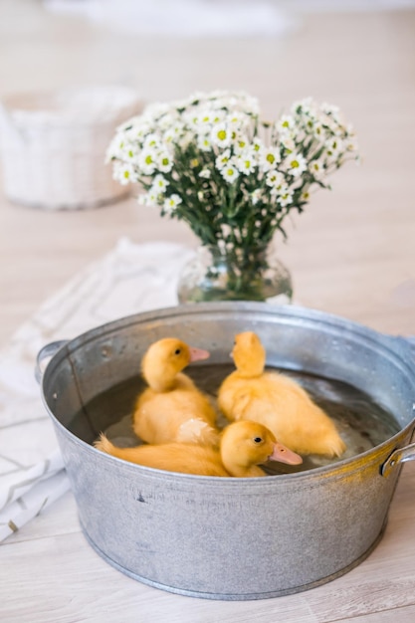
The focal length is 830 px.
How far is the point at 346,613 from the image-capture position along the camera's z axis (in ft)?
3.25

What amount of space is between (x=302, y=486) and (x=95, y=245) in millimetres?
1418

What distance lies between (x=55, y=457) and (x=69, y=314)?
59 cm

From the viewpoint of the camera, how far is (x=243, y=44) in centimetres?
489

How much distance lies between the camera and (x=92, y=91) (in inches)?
110

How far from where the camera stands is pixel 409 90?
3730 mm

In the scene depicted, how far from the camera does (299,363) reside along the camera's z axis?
1.35 meters

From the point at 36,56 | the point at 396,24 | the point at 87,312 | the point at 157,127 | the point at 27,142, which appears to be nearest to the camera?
the point at 157,127

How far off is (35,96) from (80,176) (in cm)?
43

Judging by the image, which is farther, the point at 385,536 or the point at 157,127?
the point at 157,127

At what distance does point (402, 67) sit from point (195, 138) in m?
3.15

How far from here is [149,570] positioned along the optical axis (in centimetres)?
102

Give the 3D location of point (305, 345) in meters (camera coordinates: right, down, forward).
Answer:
(0.16, 0.06, 1.33)

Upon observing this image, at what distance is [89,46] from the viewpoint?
4.79 meters

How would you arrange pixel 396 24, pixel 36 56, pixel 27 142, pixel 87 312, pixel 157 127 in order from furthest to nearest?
1. pixel 396 24
2. pixel 36 56
3. pixel 27 142
4. pixel 87 312
5. pixel 157 127

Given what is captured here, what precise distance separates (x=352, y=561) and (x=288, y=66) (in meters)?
3.58

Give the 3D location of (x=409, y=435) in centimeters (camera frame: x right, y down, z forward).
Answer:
(25, 15, 102)

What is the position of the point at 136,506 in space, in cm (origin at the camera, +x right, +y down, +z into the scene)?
(-8, 22, 95)

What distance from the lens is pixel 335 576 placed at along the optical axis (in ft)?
3.40

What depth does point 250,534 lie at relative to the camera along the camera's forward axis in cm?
93

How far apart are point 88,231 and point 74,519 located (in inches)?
49.9

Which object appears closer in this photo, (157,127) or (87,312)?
(157,127)

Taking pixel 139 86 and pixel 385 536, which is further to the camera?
pixel 139 86
